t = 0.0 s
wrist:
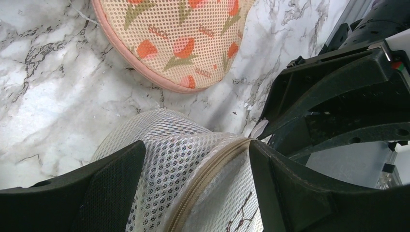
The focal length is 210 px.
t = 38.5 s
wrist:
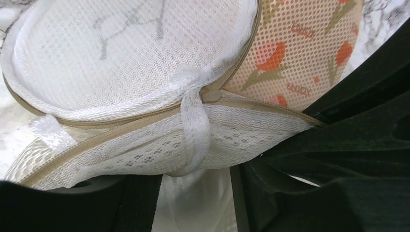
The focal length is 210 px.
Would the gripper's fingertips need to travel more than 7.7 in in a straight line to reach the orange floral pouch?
No.
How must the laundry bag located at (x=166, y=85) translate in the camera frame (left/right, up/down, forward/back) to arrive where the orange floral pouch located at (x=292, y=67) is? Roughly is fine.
Right 3 in, then up 1 in, then forward 3 in.
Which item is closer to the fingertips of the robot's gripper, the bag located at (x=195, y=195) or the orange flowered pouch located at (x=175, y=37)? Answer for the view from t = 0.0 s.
The bag.
